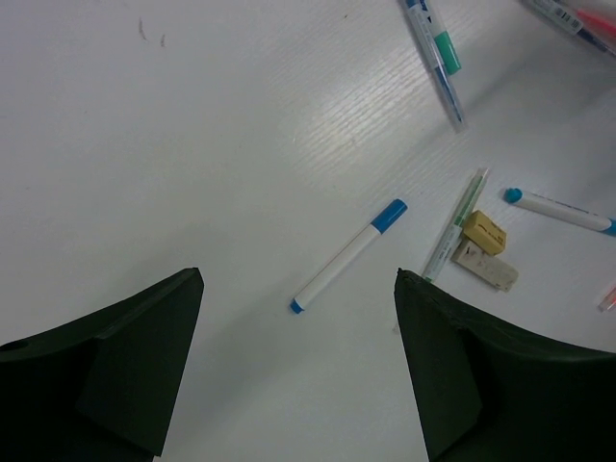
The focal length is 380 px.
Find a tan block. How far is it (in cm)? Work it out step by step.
Position in the image: (484, 232)
Endpoints: (467, 219), (503, 250)
Span in pixels = √((503 − 467)² + (250 − 219)²) = 48 px
True span ≈ 3.7 cm
Distance = focal length × true span ÷ span in pixels = 380 × 3.7 ÷ 48 = 29.3 cm
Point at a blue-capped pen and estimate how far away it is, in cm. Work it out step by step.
Position in the image: (349, 257)
Endpoints: (292, 309), (403, 201)
Span in pixels = √((403 − 292)² + (309 − 201)²) = 155 px
True span ≈ 12.3 cm
Distance = focal length × true span ÷ span in pixels = 380 × 12.3 ÷ 155 = 30.2 cm
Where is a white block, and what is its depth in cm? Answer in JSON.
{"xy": [486, 268], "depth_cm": 30.7}
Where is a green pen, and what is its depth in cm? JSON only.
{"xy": [452, 226], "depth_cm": 30.8}
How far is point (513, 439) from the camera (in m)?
0.07
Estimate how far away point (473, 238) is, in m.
0.30
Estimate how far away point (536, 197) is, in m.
0.31
